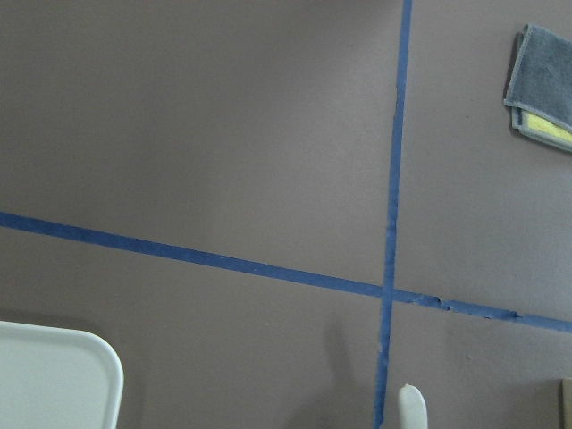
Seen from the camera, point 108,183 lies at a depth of 31 centimetres.
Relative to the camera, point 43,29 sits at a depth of 33 centimetres.
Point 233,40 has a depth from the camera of 37 centimetres.
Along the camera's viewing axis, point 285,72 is 37 centimetres out.
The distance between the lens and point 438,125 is 40 centimetres.
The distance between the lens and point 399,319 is 35 centimetres.
